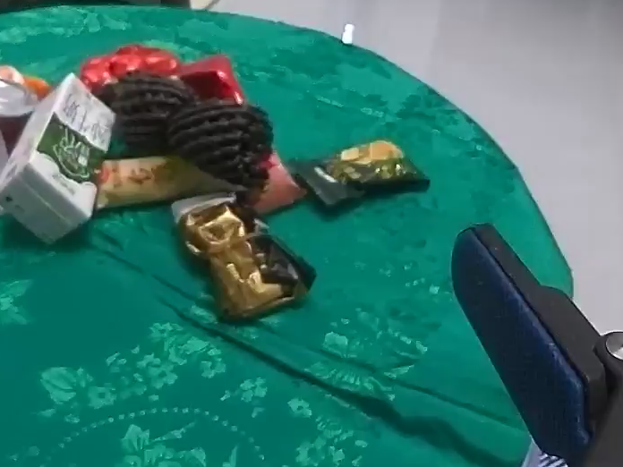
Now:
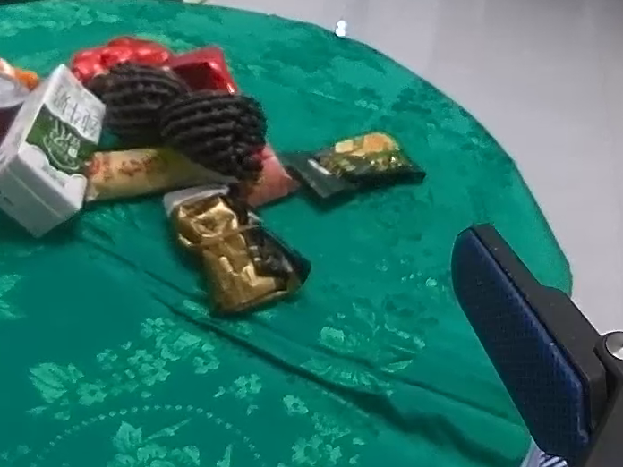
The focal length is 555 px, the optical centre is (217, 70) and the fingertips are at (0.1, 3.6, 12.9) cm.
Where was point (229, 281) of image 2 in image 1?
[236, 288]
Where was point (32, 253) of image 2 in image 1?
[42, 259]
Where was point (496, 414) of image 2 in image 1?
[496, 418]
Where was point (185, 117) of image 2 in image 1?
[193, 127]
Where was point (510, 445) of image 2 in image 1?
[510, 448]
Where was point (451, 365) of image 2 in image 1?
[452, 368]
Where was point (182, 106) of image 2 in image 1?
[190, 115]
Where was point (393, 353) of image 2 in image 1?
[396, 358]
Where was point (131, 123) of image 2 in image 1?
[139, 131]
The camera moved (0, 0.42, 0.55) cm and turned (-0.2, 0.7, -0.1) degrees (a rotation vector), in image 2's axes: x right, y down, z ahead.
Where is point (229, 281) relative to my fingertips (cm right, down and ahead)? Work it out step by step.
Match in image 1: (236, 288)
Lens distortion: small
Corrected for the turn = (236, 288) rotated by (0.2, -0.7, 0.1) degrees = (229, 286)
Shift in y = 286 − 281 = 5 px, too small to triangulate
Estimated depth ≈ 25.4 cm
Right of the camera ≈ 0.6 cm
Down from the camera ≈ 10.2 cm
Offset = (right, down, depth) − fingertips = (0.6, 10.2, 25.4) − (0.1, 3.6, 12.9) = (0.5, 6.6, 12.5) cm
Between the fingers? no
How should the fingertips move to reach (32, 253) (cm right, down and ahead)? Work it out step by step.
Match in image 1: (42, 259)
Lens distortion: too large to triangulate
Estimated depth ≈ 29.0 cm
Right of the camera ≈ -10.5 cm
Down from the camera ≈ 10.4 cm
Offset = (right, down, depth) − fingertips = (-10.5, 10.4, 29.0) − (0.1, 3.6, 12.9) = (-10.6, 6.8, 16.1) cm
Between the fingers? no
